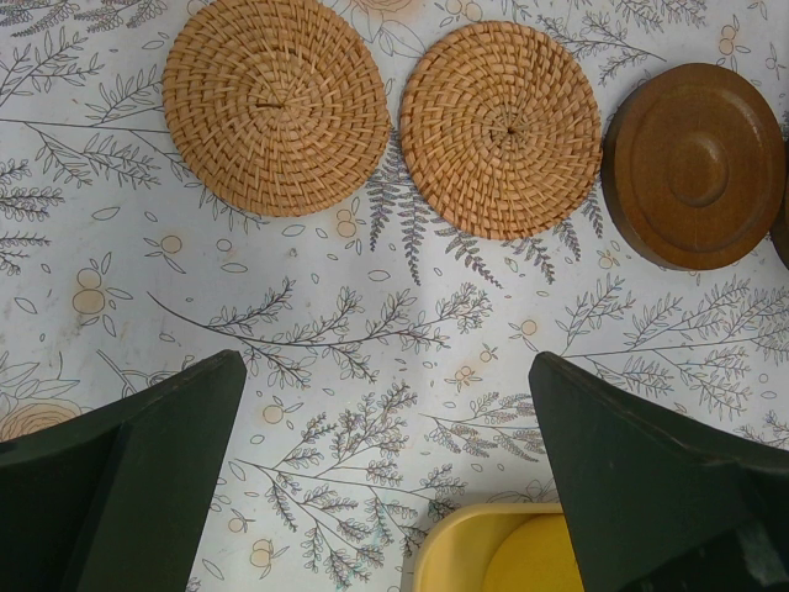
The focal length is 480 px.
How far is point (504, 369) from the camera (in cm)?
24.7
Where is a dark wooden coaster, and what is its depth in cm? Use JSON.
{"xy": [697, 164], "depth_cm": 25.8}
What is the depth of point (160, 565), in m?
0.10
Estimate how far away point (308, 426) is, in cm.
22.8
